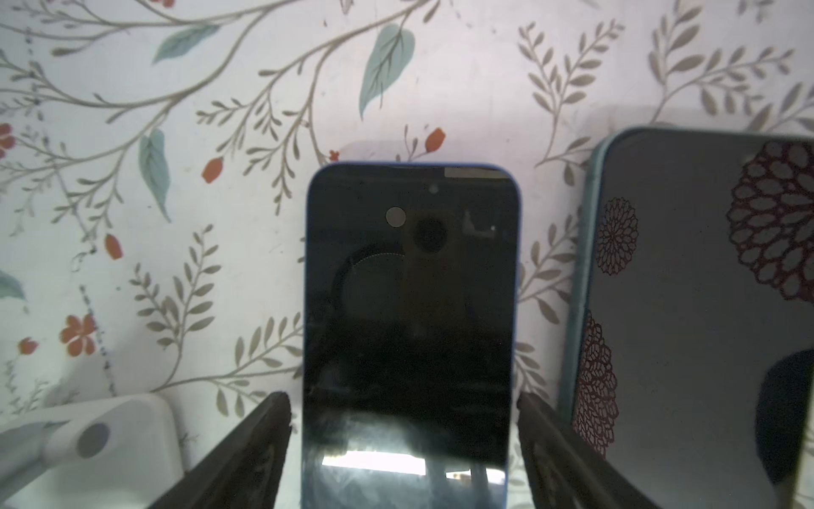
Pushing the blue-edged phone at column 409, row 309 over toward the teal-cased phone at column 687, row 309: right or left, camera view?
Right.
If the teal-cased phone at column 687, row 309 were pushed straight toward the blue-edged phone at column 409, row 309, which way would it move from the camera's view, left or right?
Left.
